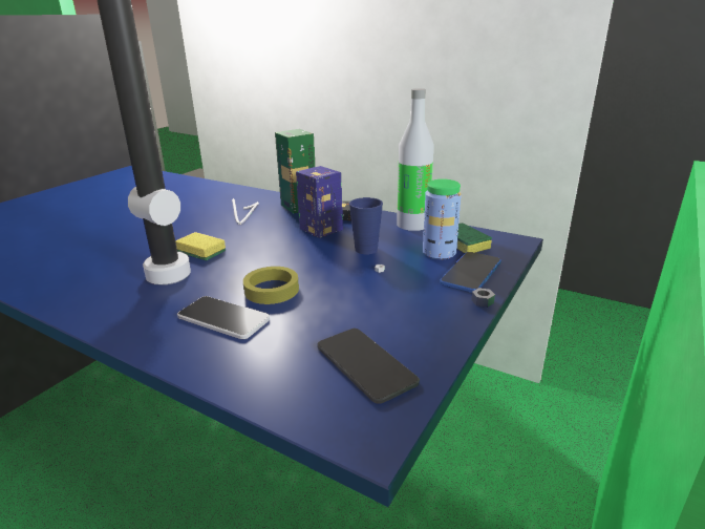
If I'm looking through this camera, how far away is the box at pixel (293,160) in mm? Answer: 1190 mm
Calculate the distance from the phone at pixel (223,317) to the spot at (263,172). Answer in mm. Answer: 1165 mm
Please determine how far apart the box at pixel (293,160) and the spot at (345,333) are. Answer in mm. Answer: 580 mm
